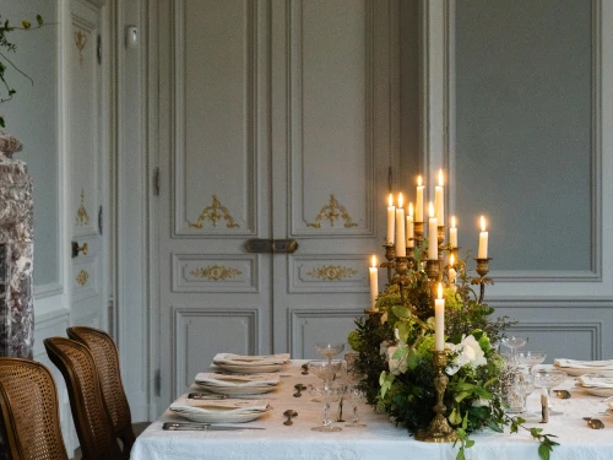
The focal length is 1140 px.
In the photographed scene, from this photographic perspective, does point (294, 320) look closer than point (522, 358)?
No

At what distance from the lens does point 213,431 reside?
2704 mm

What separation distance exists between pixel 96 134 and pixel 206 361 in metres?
1.40

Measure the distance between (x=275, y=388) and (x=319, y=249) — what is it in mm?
2926

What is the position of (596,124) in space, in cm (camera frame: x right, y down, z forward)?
(146, -53, 581)

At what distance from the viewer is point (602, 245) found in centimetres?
582

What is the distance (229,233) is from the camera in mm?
6285

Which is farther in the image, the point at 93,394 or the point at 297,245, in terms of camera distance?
the point at 297,245

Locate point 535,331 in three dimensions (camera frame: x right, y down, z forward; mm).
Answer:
(1167, 520, 5871)

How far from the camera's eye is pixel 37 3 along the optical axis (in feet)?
15.7

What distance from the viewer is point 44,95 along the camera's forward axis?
490 centimetres

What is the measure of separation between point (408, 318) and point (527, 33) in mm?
3360

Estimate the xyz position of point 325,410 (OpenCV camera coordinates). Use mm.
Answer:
(46, 441, 2789)

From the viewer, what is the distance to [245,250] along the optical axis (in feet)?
20.6

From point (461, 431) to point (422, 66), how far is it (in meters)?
3.55

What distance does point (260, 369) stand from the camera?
12.4ft

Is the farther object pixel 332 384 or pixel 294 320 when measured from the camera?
pixel 294 320

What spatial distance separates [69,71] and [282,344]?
1956mm

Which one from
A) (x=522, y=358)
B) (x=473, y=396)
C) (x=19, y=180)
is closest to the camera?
(x=473, y=396)

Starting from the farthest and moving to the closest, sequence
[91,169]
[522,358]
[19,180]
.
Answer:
1. [91,169]
2. [19,180]
3. [522,358]

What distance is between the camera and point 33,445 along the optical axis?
270 cm

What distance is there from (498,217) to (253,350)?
1532 millimetres

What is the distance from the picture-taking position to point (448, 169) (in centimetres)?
585
